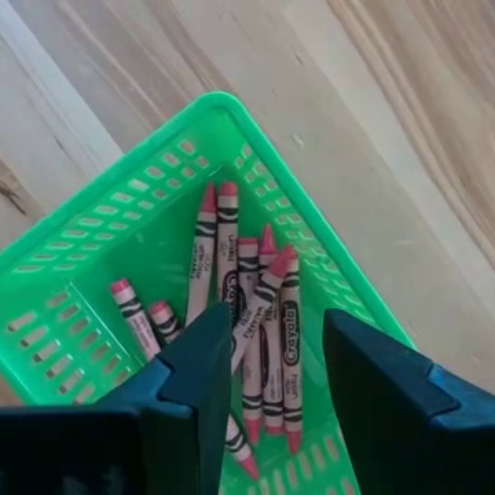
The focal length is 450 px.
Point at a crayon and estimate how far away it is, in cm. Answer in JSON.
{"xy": [290, 325], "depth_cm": 19.1}
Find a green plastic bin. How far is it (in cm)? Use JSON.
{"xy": [37, 315], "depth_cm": 16.8}
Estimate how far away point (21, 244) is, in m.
0.139
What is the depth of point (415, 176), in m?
0.192
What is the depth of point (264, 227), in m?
0.190
